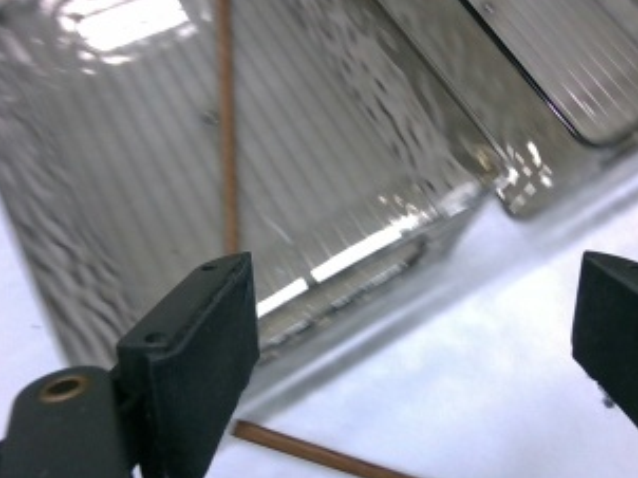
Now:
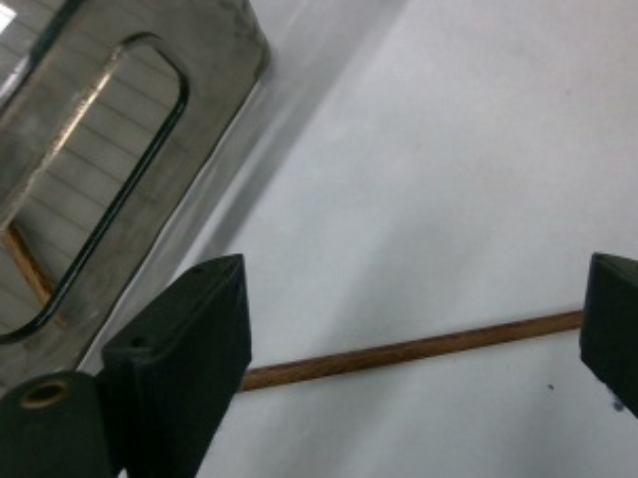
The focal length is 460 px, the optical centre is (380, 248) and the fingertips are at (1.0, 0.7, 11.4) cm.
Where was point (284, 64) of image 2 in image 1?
[457, 255]
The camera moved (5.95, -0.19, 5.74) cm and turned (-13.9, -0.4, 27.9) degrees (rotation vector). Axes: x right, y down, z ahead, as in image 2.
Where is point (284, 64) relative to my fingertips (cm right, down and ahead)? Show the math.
Match in image 1: (457, 255)
Lens distortion: small
With the camera's turn undone = (457, 255) rotated by (13.9, 0.4, -27.9) degrees = (430, 106)
Parallax in x = 430 - 284 = 146 px
Pixels from centre = 430 - 380 = 50 px
Depth = (focal length * move right - pixels from centre * move ahead) / parallax = (460 * 5.95 - 50 * 5.74) / 146 = (2737 - 287) / 146 = 2450 / 146 = 16.8 cm
Right of the camera = (x - centre x) * depth / focal length = (284 - 380) * 16.8 / 460 = -3.5 cm
Down from the camera = (y - centre y) * depth / focal length = (64 - 248) * 16.8 / 460 = -6.7 cm
From the fingertips = (right, down, depth) - fingertips = (-3.5, -6.7, 16.8) - (1.0, 0.7, 11.4) = (-4.5, -7.4, 5.4) cm
Would the fingertips close on that exact spot? no
